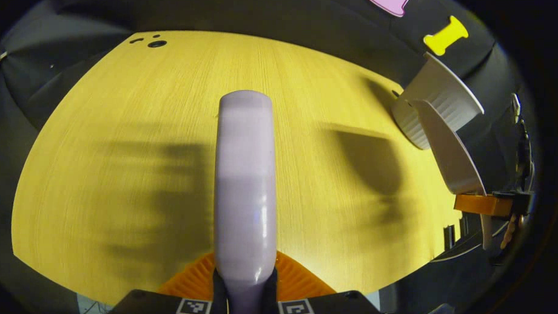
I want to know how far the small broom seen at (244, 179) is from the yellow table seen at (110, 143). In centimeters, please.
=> 24.1
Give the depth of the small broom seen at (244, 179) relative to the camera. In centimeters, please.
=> 10.9
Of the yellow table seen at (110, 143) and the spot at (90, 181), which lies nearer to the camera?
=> spot at (90, 181)
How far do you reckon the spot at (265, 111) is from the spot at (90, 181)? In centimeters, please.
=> 24.6
